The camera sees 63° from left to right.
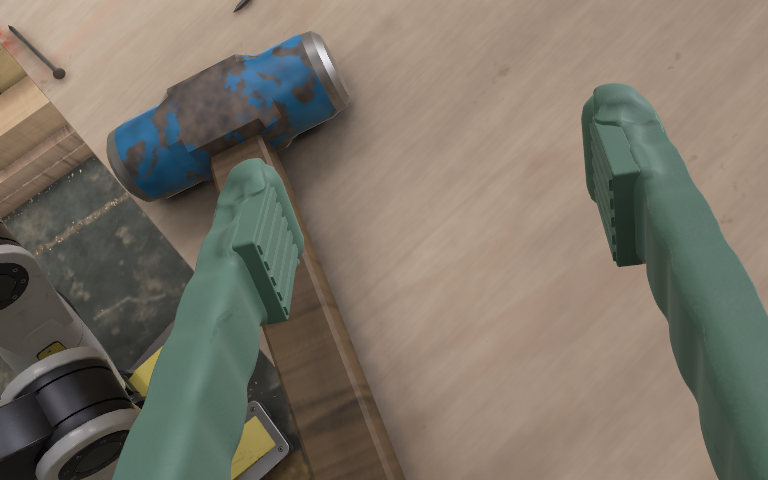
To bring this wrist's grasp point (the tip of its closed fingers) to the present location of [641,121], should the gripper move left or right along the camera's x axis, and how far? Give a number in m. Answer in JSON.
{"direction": "right", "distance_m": 0.047}

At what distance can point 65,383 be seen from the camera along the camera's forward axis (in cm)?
53.8

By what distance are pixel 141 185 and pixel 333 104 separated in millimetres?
103

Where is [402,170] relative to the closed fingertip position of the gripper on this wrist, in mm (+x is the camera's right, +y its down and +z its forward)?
(-4, -18, 139)

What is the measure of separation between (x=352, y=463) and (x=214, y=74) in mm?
190

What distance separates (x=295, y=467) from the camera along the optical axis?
3.289 feet

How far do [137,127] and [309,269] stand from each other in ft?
0.371

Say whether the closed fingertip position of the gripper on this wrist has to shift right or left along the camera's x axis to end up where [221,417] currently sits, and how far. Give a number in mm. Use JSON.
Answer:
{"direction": "left", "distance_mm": 44}

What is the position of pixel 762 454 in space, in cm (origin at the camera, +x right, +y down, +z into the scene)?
(4.5, 2.6, 7.5)

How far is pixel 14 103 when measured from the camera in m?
1.152

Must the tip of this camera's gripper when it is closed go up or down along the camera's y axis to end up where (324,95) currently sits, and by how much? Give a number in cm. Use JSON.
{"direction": "up", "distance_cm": 5.2}

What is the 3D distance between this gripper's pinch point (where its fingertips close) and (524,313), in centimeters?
12.7

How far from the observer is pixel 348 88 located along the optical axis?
1.096 ft

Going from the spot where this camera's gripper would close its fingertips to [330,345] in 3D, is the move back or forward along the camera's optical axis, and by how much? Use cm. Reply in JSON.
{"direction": "forward", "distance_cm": 9.4}

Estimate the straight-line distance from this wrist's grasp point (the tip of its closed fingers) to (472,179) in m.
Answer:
0.132

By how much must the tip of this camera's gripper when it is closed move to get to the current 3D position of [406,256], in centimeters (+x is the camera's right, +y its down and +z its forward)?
(-0.3, 2.5, 12.6)

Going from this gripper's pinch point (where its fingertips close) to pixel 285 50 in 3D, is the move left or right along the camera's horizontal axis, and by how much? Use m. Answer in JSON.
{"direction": "left", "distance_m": 0.060}

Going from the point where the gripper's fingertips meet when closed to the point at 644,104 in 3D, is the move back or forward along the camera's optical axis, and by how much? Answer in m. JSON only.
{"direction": "back", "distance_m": 0.025}

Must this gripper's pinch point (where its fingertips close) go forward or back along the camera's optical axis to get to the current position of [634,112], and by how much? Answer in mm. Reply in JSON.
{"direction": "back", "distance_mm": 26}

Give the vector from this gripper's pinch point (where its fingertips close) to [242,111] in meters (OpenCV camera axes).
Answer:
(-0.080, -0.043, 0.119)
